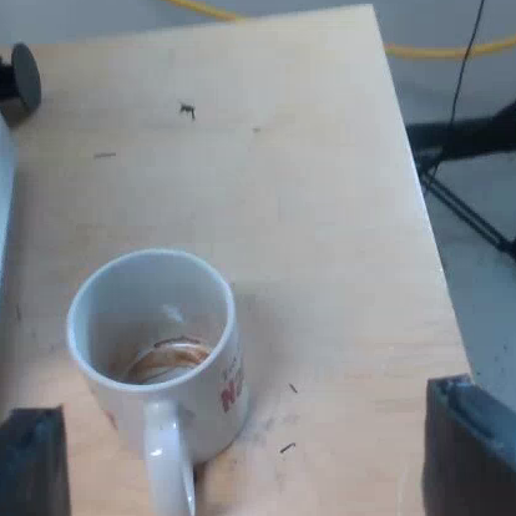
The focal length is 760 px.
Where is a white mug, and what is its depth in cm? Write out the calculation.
Pixel: (150, 299)
Edges: (117, 258), (220, 452)
Size in the image = √((220 - 117)² + (452 - 258)²) = 220 px
Real size ≈ 11.9 cm
Distance from the camera = focal length · real size / size in the image = 760 · 11.9 / 220 = 41.1 cm
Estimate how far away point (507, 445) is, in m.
0.09
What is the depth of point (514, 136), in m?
1.51
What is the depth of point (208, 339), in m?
0.43
